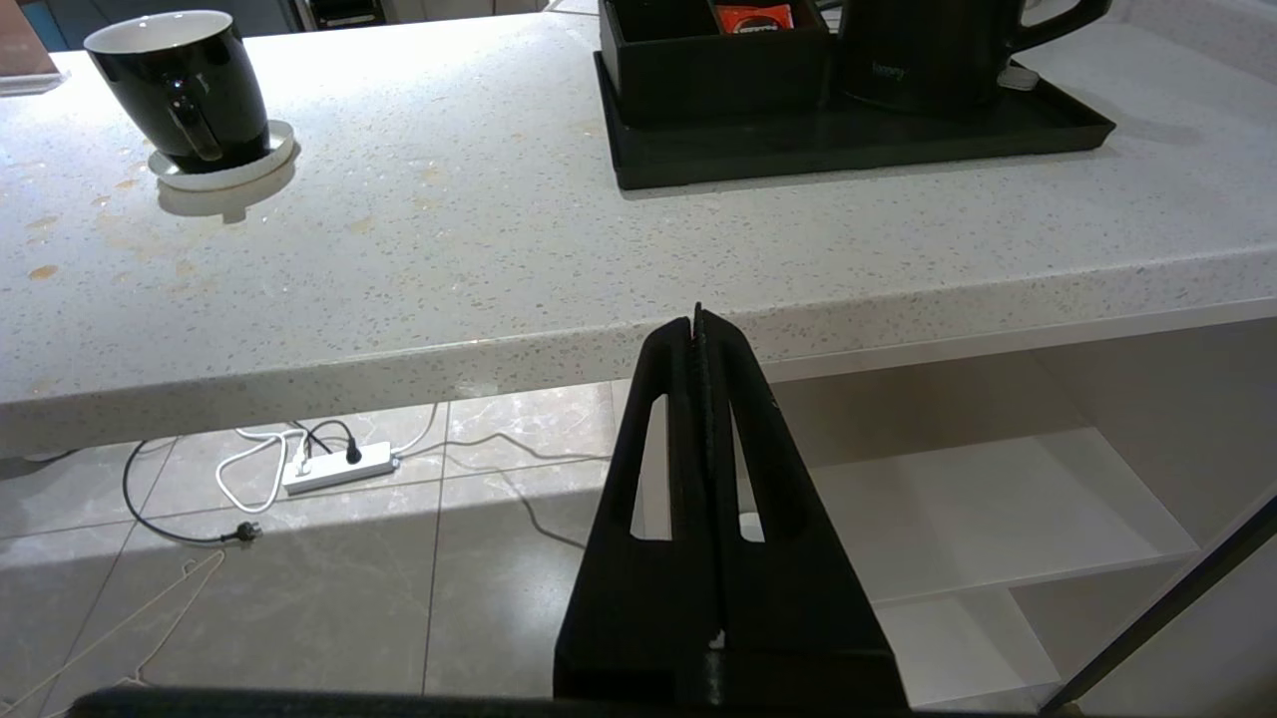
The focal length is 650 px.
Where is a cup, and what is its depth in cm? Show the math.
Location: (185, 91)
Edges: (127, 114), (251, 66)
Apparent span = sqrt((251 - 127)^2 + (114 - 66)^2) = 133 px
Real span ≈ 8.5 cm
Depth = focal length * real span / apparent span = 650 * 8.5 / 133 = 41.5 cm
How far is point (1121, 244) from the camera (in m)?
0.366
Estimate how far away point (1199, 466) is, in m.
0.671
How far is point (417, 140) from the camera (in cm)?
49.7
